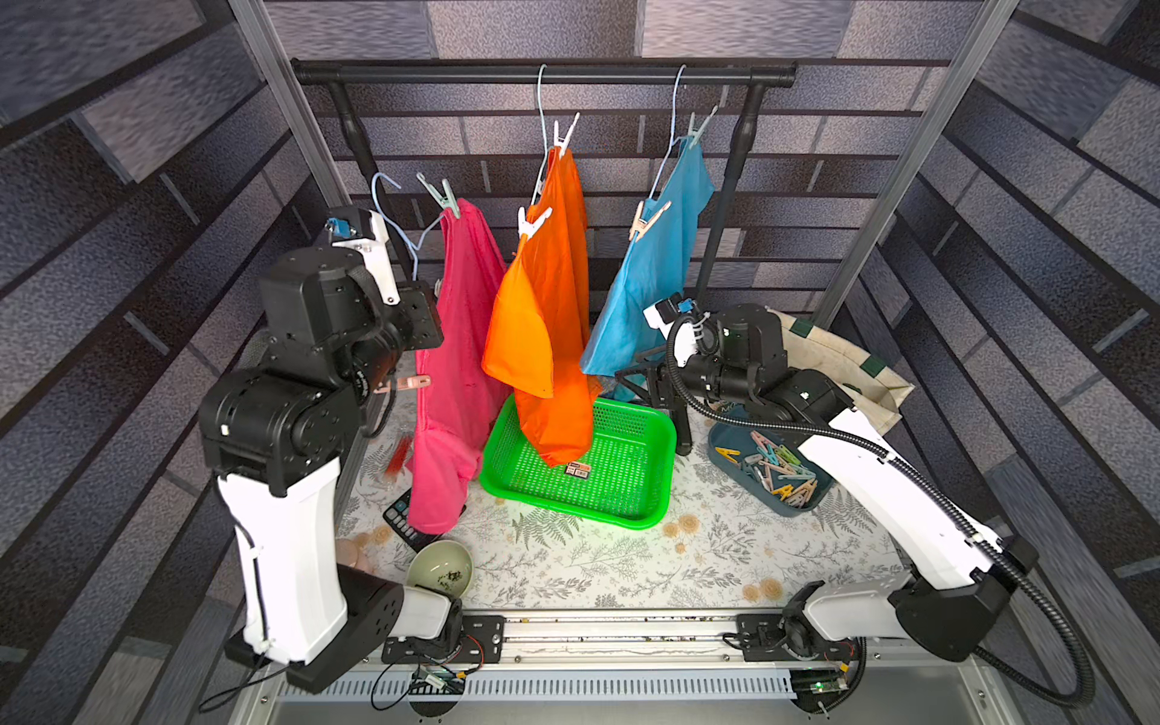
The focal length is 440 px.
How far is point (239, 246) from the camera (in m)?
0.70
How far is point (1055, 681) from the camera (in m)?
0.64
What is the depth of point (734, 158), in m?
0.66
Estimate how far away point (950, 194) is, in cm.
81.9
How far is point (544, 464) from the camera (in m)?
0.97
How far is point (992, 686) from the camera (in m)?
0.72
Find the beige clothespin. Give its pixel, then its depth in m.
(641, 225), 0.603 m
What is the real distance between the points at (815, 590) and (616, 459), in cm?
43.7
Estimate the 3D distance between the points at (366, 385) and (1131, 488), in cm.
88.9
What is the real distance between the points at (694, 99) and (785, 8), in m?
0.19
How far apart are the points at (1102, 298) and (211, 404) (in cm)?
97.0
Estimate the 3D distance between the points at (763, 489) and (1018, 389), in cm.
43.4
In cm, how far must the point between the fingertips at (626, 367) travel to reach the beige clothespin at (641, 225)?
20.8
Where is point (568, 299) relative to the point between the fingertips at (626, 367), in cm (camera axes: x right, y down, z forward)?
-9.5, -12.7, 15.3
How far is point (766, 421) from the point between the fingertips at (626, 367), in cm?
23.4
